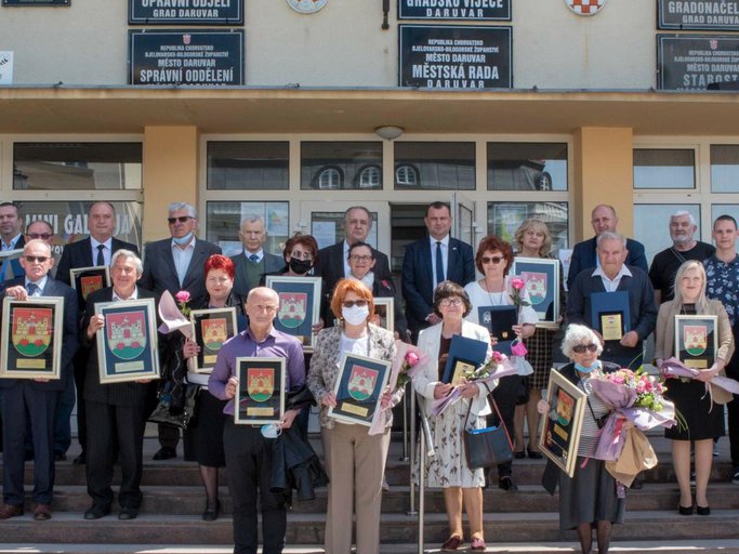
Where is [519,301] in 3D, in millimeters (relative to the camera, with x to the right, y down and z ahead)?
(1118, 182, 7562)

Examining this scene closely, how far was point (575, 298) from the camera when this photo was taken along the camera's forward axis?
302 inches

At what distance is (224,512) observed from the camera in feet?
23.5

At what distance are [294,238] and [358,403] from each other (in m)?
1.97

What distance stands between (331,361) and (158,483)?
2.16 meters

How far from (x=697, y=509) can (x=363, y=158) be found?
486cm

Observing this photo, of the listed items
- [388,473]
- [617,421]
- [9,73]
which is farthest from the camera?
[9,73]

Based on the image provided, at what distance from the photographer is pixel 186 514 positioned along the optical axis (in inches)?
283

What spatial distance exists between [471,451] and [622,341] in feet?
5.30

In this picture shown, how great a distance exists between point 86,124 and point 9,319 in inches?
137

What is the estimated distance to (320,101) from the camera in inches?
346

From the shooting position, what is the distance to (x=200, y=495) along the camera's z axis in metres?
7.19

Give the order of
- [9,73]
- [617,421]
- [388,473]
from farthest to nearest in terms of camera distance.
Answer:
[9,73] → [388,473] → [617,421]

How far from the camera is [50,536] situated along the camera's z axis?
22.3 feet

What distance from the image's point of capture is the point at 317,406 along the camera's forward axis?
6.40 metres

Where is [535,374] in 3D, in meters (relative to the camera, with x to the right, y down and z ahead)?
(1.26, 0.75, 7.76)

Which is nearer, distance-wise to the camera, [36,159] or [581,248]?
[581,248]

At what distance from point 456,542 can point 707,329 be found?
2.34m

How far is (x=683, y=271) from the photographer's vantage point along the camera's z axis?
7.34 metres

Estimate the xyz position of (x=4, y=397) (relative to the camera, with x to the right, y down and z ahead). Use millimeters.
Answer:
(-2564, 849, 6907)

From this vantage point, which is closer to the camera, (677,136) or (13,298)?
(13,298)

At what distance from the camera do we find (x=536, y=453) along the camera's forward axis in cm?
819
